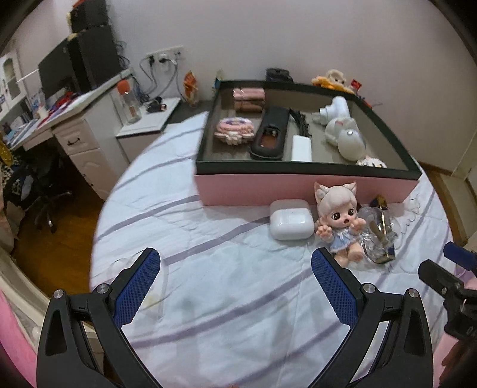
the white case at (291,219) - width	4.2 cm.
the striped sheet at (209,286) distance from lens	14.2 cm.
